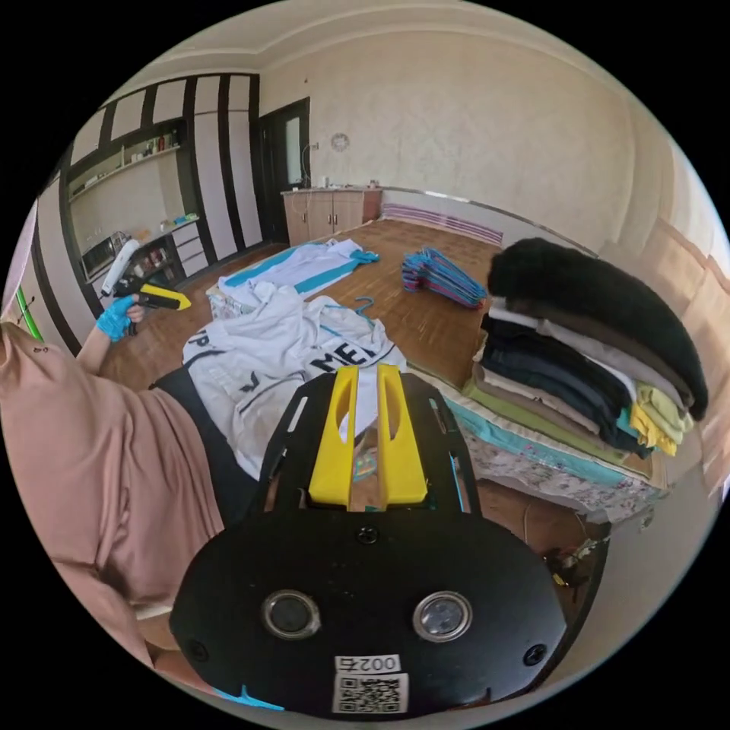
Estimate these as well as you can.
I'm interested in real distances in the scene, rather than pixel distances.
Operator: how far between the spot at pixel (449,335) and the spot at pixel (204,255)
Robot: 14.0 ft
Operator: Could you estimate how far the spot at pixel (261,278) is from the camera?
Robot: 3.7 ft
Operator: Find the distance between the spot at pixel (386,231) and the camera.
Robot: 6.6 ft
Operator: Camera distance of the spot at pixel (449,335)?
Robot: 2.7 ft
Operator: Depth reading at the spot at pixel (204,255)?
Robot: 9.3 ft
